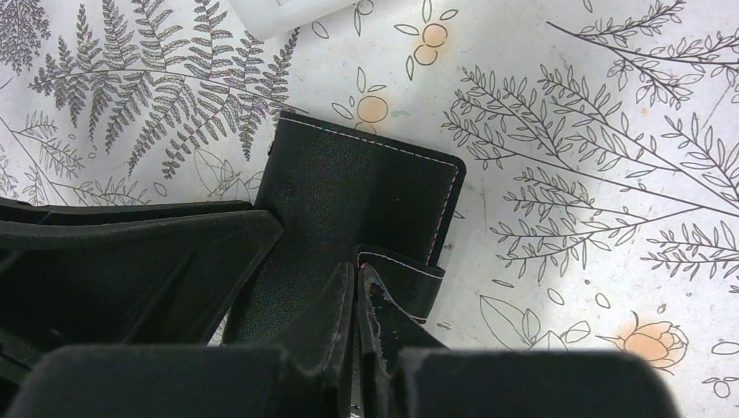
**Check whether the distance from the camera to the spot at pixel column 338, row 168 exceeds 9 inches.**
no

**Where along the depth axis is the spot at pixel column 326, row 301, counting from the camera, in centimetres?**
Close to 10.6 centimetres.

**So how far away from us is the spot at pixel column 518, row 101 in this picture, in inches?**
6.3 inches.

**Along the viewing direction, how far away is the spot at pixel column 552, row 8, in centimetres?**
It's 15.7 centimetres away.

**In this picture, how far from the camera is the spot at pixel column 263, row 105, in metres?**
Looks like 0.189 metres.

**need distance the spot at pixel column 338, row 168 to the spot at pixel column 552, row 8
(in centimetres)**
Looks like 9.6 centimetres.

